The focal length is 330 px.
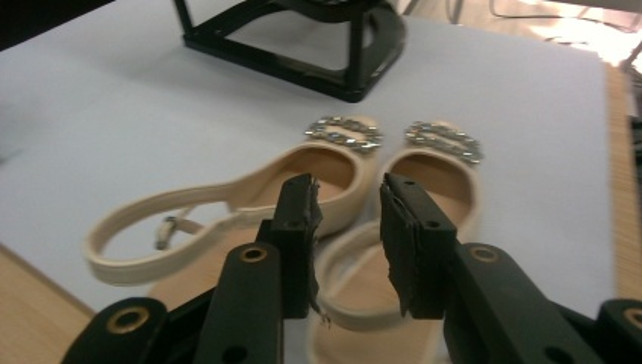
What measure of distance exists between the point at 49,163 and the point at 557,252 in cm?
43.8

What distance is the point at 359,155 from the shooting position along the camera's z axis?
0.25 metres

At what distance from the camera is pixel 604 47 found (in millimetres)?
1573

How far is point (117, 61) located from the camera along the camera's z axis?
0.42m

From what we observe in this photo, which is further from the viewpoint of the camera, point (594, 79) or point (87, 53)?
point (87, 53)

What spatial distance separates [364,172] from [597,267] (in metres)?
0.17

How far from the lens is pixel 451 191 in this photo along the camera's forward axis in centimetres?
24.3

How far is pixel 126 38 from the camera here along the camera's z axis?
457 millimetres

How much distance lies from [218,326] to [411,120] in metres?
0.31

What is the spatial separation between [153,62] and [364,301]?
387mm

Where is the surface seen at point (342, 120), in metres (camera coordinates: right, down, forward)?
(0.019, -0.050, 0.271)

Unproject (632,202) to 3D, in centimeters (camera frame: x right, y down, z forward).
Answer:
(26.8, 1.8, 28.1)

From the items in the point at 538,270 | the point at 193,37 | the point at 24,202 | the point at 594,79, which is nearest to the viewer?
the point at 538,270

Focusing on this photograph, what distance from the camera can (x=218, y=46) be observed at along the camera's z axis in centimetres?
41.5

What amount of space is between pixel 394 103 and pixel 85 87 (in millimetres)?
358

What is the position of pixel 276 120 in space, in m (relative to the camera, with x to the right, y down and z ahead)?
(-0.045, -0.062, 0.336)

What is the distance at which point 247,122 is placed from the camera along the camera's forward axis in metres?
0.34

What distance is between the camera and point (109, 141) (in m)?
0.32

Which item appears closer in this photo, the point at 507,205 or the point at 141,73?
the point at 507,205

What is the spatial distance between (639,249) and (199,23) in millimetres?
563

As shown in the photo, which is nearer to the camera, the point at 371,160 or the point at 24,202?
the point at 371,160

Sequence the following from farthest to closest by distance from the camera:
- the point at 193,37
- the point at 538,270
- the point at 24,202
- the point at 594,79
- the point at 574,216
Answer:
the point at 193,37 > the point at 594,79 > the point at 24,202 > the point at 574,216 > the point at 538,270

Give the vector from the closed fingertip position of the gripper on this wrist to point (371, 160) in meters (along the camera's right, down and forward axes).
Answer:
(0.030, -0.023, 0.137)

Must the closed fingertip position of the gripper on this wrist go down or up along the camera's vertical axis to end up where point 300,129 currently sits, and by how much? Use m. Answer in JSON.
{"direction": "up", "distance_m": 0.058}

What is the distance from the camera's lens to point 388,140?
313mm

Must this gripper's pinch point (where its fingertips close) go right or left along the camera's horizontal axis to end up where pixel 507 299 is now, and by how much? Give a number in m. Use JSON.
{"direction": "right", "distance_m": 0.024}

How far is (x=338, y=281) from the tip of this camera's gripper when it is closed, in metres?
0.13
